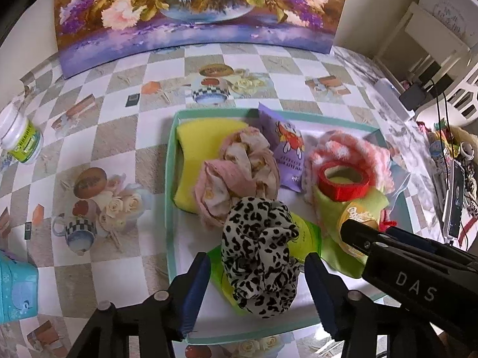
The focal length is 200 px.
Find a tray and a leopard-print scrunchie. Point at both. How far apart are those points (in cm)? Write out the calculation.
Tray: pixel (219, 324), depth ~ 16.8 cm
Leopard-print scrunchie: pixel (259, 266), depth ~ 12.6 cm
Offset across the image ~ 8.4 cm
Depth offset = 16.8 - 12.6 = 4.2 cm
Total distance = sqrt(offset across the image**2 + depth offset**2) = sqrt(8.4**2 + 4.2**2) = 9.4 cm
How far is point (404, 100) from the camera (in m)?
0.318
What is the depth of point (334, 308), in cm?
7.0
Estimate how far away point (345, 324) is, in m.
0.062
